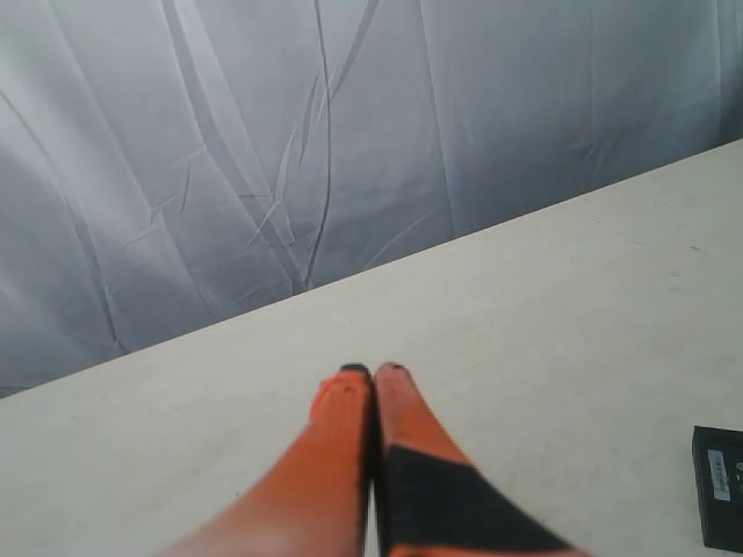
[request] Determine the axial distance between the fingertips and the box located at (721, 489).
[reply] 8.1 in or so.
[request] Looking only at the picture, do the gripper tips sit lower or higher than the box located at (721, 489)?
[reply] The gripper tips are higher in the picture.
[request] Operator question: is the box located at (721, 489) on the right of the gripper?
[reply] yes
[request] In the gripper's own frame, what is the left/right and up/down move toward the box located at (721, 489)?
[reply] You'd move 9.2 in to the right and 8.4 in down.
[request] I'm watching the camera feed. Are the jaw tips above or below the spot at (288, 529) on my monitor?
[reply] In the image, the jaw tips are above the spot at (288, 529).
